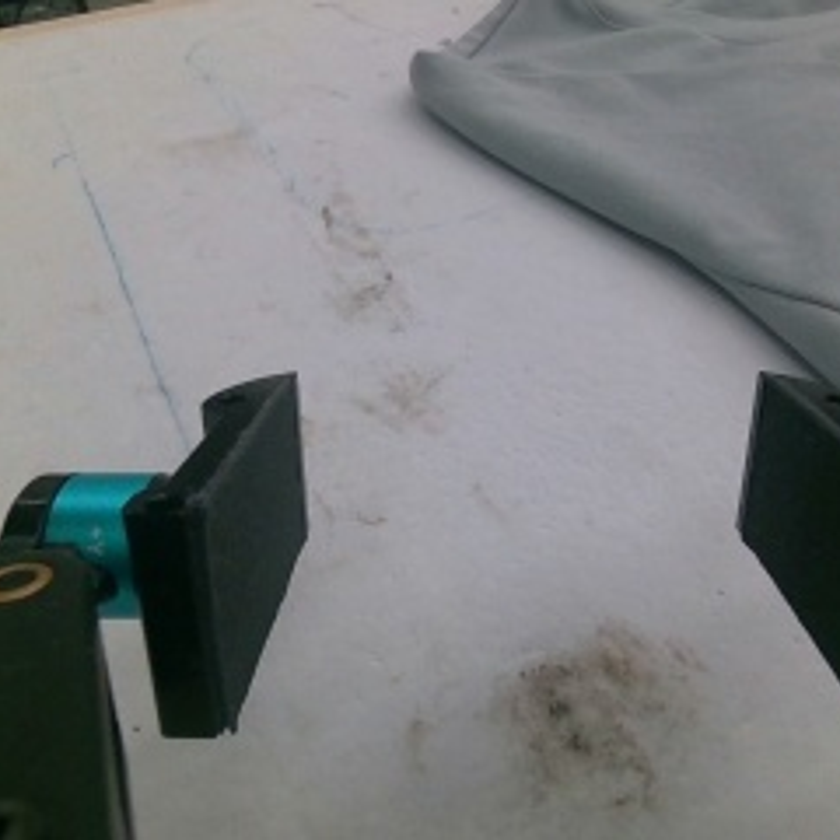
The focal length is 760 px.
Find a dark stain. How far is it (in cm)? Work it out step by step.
Pixel: (600, 705)
Endpoints: (498, 701), (689, 727)
Size in the image = √((689 − 498)² + (727 − 701)²) = 193 px
Actual size ≈ 2.9 cm
Depth = focal length × actual size ÷ size in the image = 760 × 2.9 ÷ 193 = 11.4 cm
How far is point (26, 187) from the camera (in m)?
0.226
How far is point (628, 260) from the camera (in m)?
0.198
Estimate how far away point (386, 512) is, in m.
0.144
